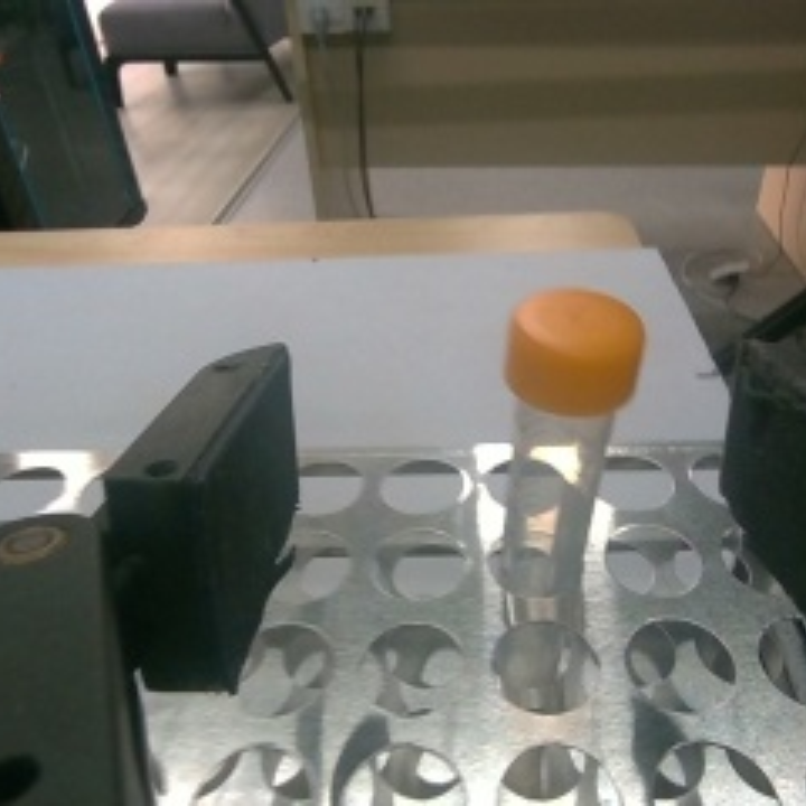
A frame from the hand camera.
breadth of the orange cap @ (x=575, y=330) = 2.0 centimetres
